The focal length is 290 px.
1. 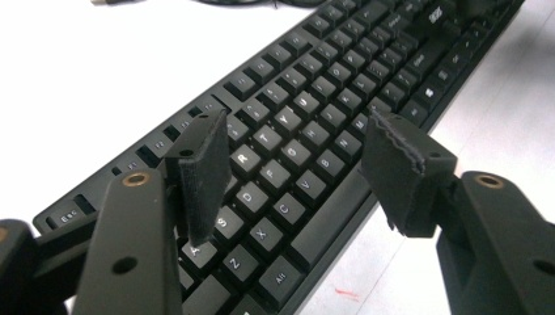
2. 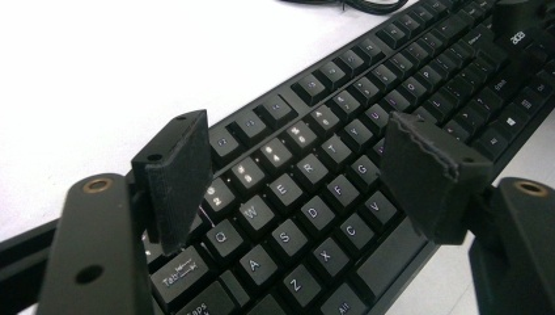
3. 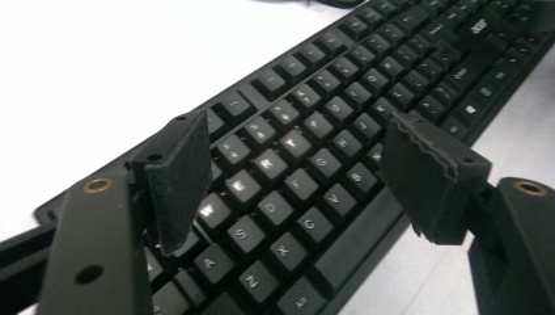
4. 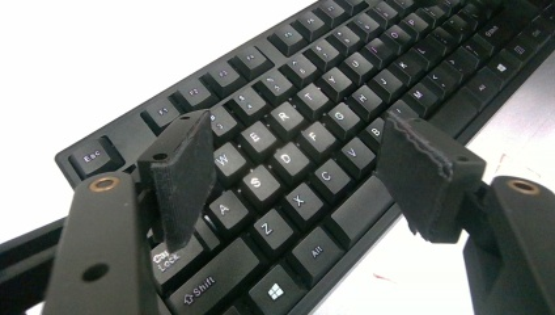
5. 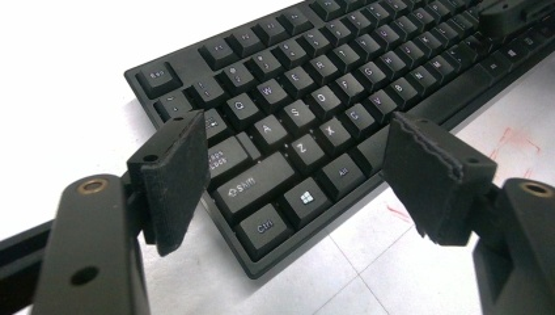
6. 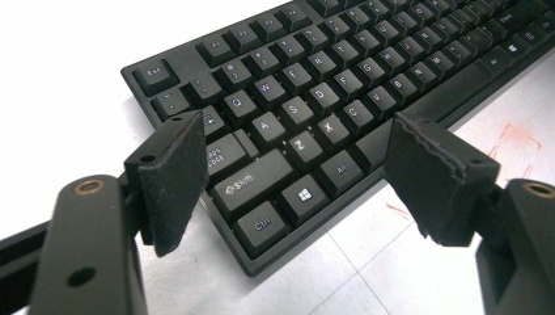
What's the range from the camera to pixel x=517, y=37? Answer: 20.3 cm, roughly.
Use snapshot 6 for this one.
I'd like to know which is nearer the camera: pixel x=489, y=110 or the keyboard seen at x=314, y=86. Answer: That would be the keyboard seen at x=314, y=86.
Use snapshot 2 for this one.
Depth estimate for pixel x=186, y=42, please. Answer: About 20.9 cm from the camera.
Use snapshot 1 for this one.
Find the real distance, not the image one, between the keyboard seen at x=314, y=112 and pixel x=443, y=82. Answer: Around 10.5 cm.
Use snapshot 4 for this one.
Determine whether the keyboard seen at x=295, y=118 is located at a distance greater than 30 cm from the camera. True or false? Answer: False
